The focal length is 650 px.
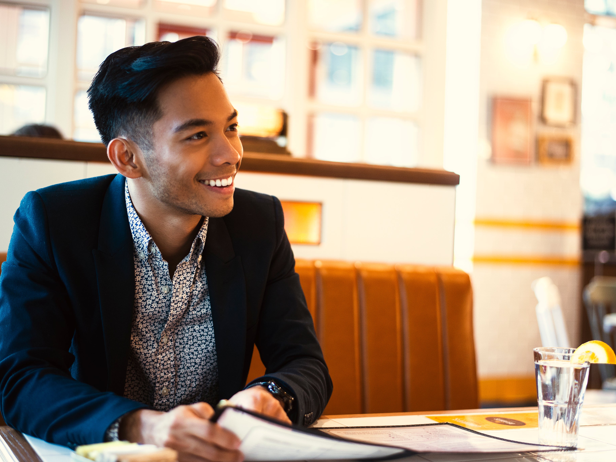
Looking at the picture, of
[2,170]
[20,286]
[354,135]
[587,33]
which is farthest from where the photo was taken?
[587,33]

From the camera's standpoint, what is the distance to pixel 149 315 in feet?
4.16

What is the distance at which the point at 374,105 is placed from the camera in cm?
442

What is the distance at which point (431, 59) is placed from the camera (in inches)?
179

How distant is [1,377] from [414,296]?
1086 mm

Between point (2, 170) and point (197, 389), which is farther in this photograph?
point (2, 170)

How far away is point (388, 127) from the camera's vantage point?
4.43 metres

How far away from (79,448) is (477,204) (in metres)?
4.34

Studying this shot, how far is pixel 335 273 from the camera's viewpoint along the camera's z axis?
1708 mm

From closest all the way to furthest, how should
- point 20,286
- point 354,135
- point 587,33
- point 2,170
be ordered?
point 20,286
point 2,170
point 354,135
point 587,33

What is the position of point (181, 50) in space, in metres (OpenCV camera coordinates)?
(-0.24, -0.34, 1.22)

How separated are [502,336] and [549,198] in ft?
3.72

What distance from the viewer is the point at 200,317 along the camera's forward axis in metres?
1.31

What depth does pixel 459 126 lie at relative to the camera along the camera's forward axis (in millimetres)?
4878

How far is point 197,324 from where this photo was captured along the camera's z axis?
51.8 inches

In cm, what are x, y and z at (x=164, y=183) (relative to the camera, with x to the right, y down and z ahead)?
(-28, -9, 127)

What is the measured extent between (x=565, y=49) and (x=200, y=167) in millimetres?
4617

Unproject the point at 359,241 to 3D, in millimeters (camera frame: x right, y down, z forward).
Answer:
(164, 32, 2075)

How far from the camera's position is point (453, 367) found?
1815 mm

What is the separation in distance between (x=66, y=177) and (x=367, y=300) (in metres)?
0.86

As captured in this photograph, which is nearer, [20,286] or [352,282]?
[20,286]

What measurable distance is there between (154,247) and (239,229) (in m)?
0.20
